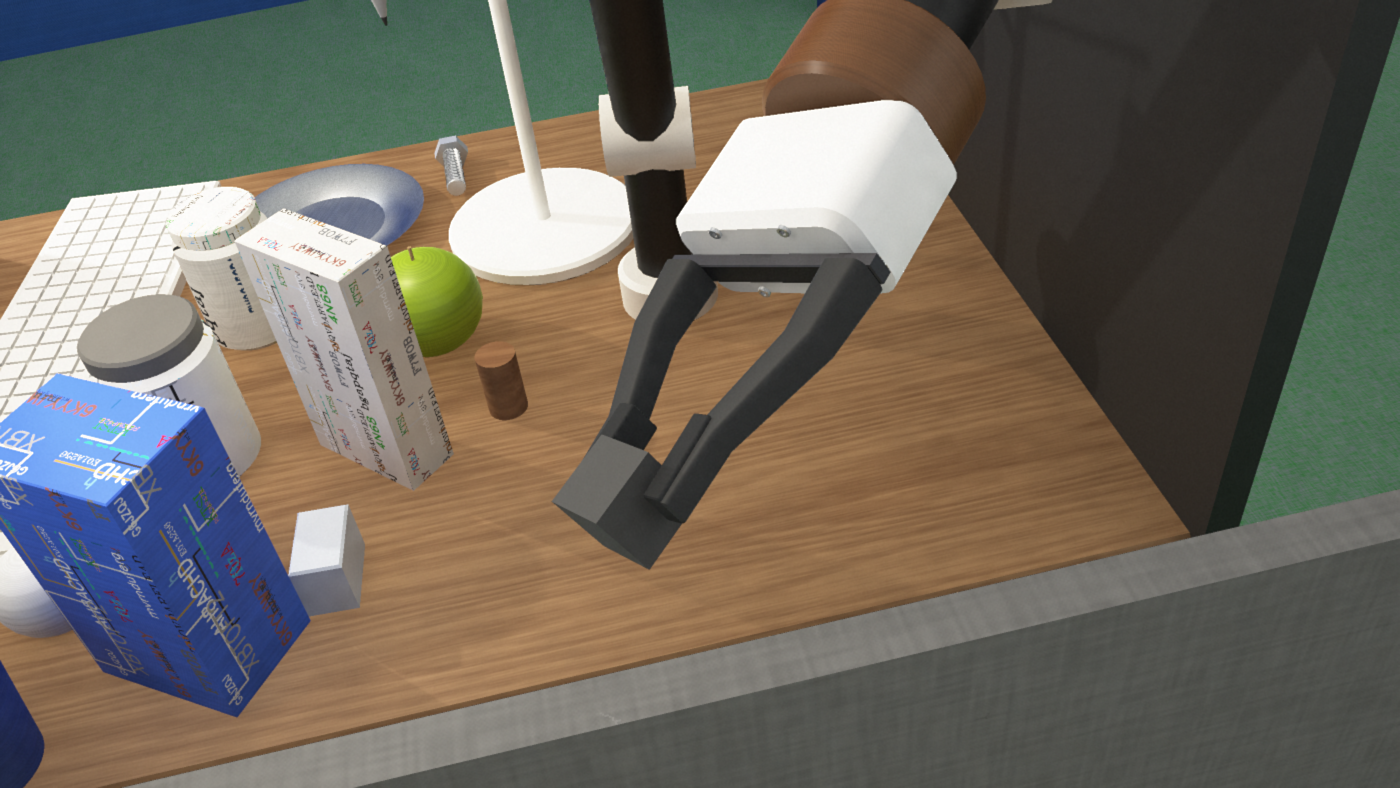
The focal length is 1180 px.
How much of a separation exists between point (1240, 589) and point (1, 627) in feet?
2.160

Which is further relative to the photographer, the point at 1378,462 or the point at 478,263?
the point at 1378,462

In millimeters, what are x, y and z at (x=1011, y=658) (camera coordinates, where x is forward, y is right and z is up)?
(403, 106, -90)

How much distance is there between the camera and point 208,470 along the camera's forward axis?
0.571m

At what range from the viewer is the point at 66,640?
0.676 m

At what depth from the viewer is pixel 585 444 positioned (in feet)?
2.489

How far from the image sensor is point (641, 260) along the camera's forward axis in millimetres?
824

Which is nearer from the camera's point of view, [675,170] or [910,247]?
[910,247]

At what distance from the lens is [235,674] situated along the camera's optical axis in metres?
0.617

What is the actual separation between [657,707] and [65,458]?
327mm

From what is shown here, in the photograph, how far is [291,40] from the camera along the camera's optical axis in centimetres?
315.7

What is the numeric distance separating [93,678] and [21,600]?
0.057 meters

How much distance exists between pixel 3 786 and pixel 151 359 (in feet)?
0.776

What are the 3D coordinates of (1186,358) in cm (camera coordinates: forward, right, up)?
(62.5, 25.7, 1.9)

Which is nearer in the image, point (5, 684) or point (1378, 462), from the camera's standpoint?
point (5, 684)

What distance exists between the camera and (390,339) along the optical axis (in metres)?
0.680

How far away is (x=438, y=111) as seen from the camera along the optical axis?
2.778 meters
